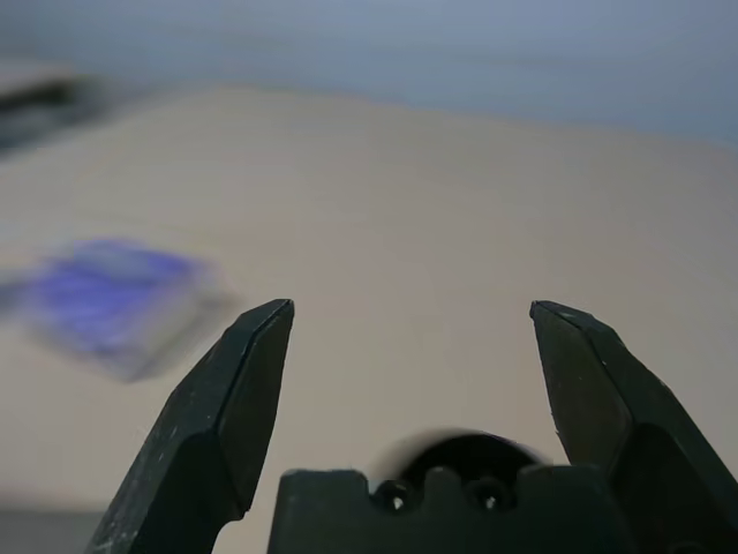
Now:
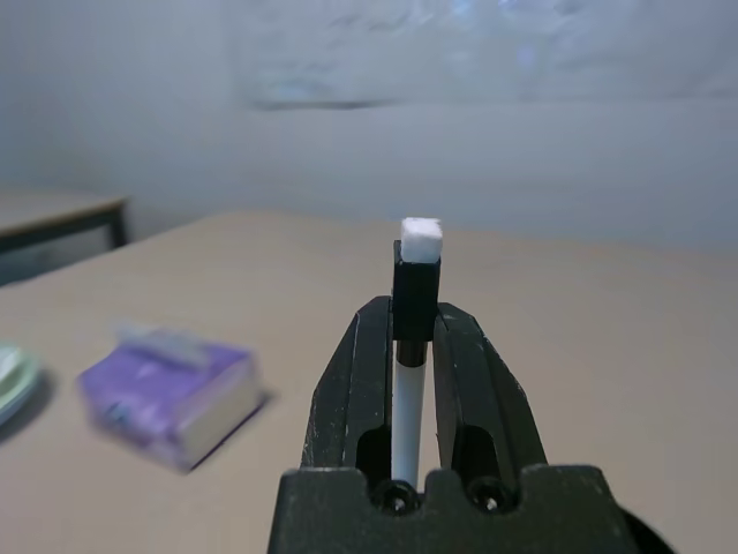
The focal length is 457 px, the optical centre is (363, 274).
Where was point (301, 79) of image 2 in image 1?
out of view
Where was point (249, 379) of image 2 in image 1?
[196, 287]
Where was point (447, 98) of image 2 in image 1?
out of view
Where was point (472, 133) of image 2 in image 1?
out of view
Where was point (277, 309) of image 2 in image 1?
[234, 208]
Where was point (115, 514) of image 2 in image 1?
[66, 423]
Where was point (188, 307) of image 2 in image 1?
[140, 207]
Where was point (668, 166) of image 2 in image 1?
[670, 39]
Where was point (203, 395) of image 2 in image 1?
[145, 307]
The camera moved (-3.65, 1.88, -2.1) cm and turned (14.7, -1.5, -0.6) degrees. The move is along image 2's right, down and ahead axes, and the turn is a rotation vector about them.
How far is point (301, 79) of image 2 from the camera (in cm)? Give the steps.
Match in image 1: out of view, so can't triangulate
Estimated depth ≈ 148.6 cm
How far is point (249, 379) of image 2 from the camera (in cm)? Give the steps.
Match in image 1: (196, 287)
Lens distortion: small
With the camera's turn undone = (196, 287) rotated by (-14.7, 1.5, 0.6) degrees = (202, 405)
Disparity in x = 202 − 249 = -47 px
Pixels from centre = 202 − 363 = -161 px
Depth = (focal length × move right − pixels from centre × move ahead) / disparity = (457 × (-3.65) − (-161) × (-2.1)) / (-47) = (-1668.05 − 338.1) / (-47) = -2006.15 / (-47) = 42.7 cm
